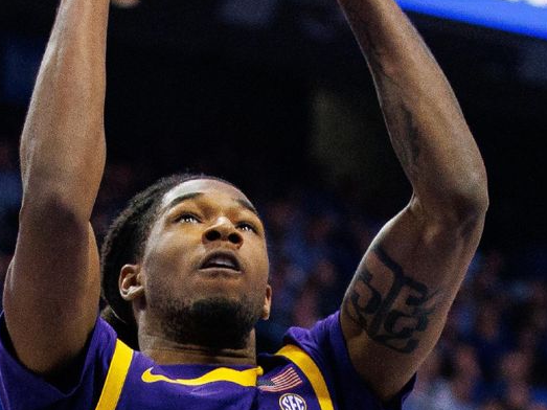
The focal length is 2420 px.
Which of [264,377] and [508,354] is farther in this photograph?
[508,354]

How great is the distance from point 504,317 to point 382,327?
1333cm

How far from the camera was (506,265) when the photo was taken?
19571 millimetres

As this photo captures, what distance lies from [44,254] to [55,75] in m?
0.30

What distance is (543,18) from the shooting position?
15476 millimetres

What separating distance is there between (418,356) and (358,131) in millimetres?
18262

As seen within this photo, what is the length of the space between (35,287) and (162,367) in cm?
77

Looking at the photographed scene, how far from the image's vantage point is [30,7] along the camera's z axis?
58.8 feet

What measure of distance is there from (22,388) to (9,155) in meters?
12.7

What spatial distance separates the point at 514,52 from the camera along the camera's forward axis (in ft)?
55.1

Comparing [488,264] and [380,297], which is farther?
[488,264]

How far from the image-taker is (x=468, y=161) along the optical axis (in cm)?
402

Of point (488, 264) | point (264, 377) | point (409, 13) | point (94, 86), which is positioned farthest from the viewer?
point (488, 264)

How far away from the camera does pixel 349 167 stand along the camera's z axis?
22.4m

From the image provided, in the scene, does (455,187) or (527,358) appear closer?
(455,187)

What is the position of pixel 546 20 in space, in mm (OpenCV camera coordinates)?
(1742, -1178, 15485)

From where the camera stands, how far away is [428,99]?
13.4 ft

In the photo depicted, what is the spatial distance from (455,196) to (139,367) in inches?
25.2

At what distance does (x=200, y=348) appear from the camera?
4.49 m

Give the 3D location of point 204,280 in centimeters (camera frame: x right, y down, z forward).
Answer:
(-12, 14, 436)

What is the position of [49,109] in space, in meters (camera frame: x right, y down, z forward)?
(-0.34, -0.14, 3.65)

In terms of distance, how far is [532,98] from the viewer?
19.5 metres

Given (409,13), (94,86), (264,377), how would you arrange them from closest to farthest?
(94,86) < (264,377) < (409,13)
